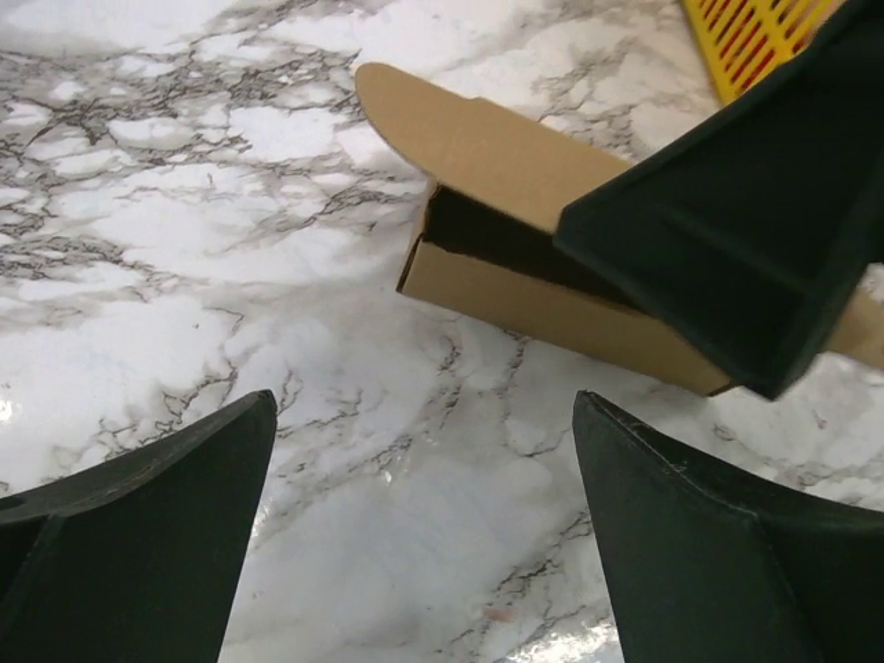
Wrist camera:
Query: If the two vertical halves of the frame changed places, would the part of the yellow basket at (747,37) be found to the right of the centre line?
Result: no
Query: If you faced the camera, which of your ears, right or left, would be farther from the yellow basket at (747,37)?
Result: right
